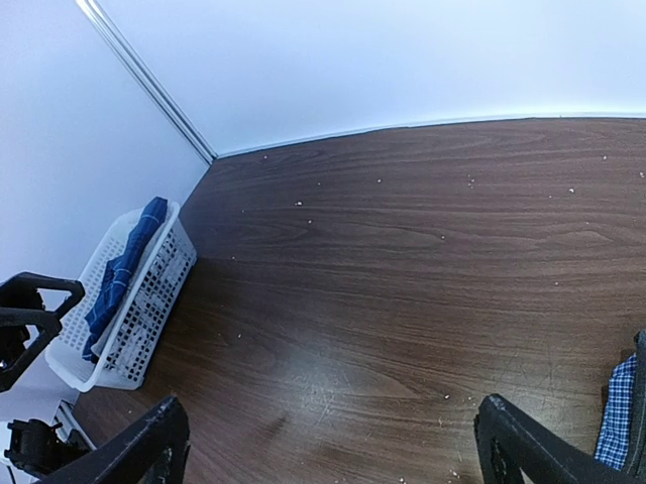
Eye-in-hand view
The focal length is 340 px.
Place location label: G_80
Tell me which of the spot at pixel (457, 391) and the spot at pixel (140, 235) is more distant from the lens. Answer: The spot at pixel (140, 235)
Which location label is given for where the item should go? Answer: The item should go to the location labelled G_80.
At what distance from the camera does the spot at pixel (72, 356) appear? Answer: 0.499 metres
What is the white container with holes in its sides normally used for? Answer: It is normally used for holding or carrying things such as laundry.
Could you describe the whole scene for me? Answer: A dark brown wood-grain surface with small pale specks sits against plain white walls. A white perforated basket holding dark blue checked fabric is on the left, and some more blue checked fabric with a dark edge shows at the right. Black gripper parts are visible along the bottom and at the left edge.
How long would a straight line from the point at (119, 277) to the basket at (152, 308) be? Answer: 0.076 metres
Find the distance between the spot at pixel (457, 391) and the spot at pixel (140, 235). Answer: 0.496 metres
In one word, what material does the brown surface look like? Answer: Wood
